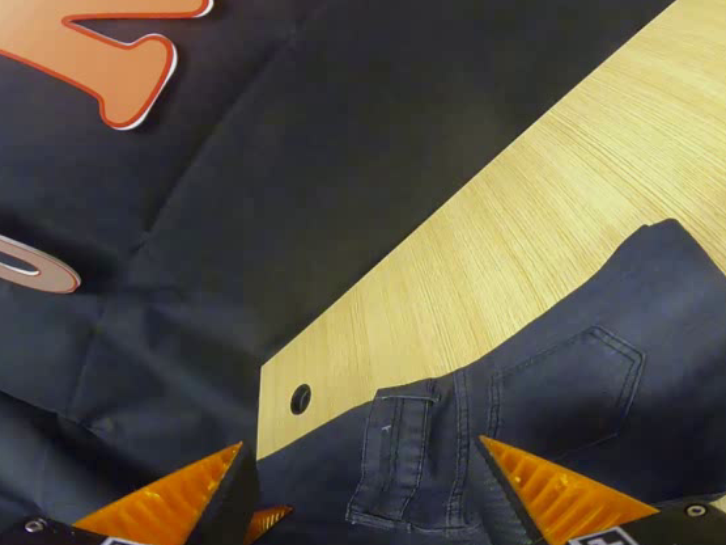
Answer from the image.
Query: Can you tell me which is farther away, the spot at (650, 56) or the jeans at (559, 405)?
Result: the spot at (650, 56)
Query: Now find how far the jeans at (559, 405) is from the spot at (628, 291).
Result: 4.1 inches
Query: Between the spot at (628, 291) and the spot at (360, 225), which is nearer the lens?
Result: the spot at (628, 291)
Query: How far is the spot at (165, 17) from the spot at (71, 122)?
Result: 6.5 inches
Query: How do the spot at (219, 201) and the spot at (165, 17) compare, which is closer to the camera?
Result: the spot at (165, 17)
